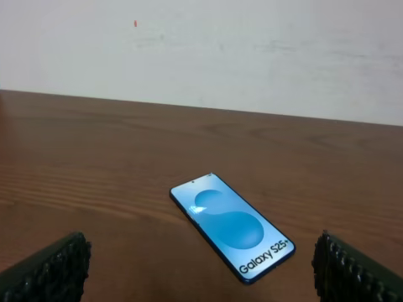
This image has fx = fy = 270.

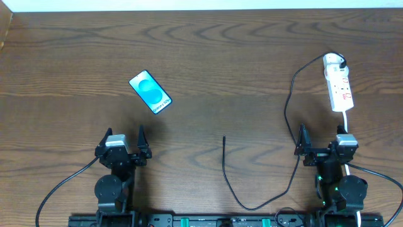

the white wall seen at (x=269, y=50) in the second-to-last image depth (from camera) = 53.9 cm
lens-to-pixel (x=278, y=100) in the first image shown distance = 58.8 cm
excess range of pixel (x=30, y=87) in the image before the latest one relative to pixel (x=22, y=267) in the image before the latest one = 56.6 cm
